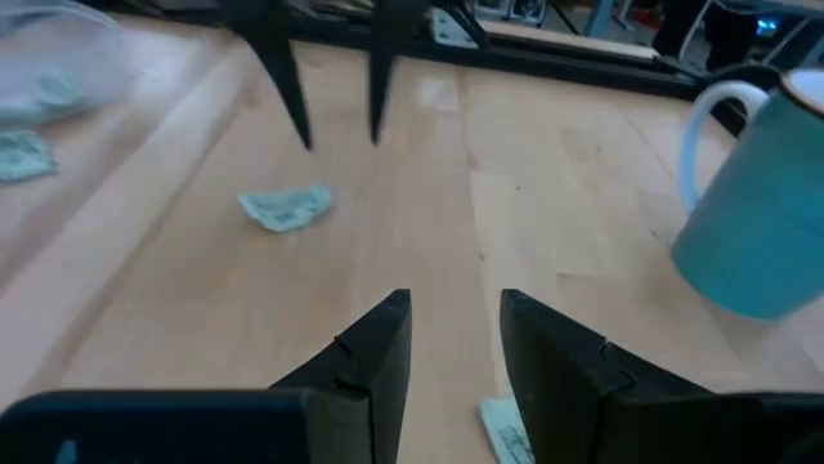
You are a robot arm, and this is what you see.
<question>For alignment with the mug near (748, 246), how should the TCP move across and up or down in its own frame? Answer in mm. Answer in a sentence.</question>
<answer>Aligning the claw with the mug near (748, 246) in the tool frame takes 175 millimetres right and 31 millimetres down.</answer>
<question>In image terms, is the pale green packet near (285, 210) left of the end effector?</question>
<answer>Yes</answer>
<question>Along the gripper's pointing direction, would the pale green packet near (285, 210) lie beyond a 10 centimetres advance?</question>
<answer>Yes</answer>
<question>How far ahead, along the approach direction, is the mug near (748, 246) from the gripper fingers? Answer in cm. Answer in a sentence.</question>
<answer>The approach depth from the fingertips to the mug near (748, 246) is about 11.7 centimetres.</answer>
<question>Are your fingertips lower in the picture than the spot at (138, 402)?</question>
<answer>No.</answer>
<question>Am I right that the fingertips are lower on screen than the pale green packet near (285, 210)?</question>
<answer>Yes.</answer>
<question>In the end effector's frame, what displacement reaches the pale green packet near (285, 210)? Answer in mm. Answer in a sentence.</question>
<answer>The hand-frame displacement from the fingertips to the pale green packet near (285, 210) is 92 millimetres left, 22 millimetres down and 151 millimetres forward.</answer>
